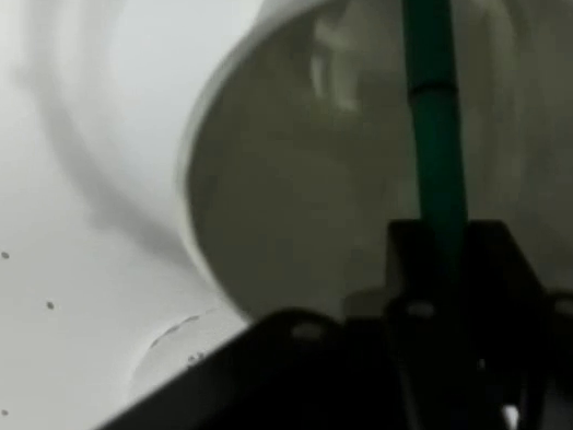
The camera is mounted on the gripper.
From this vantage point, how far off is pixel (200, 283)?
11.5 inches.
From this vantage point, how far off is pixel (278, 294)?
6.7 inches.
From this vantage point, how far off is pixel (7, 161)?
10.4 inches.
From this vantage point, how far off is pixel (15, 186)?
10.6 inches.
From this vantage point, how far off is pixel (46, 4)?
9.2 inches.
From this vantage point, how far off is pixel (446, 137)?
6.6 inches.
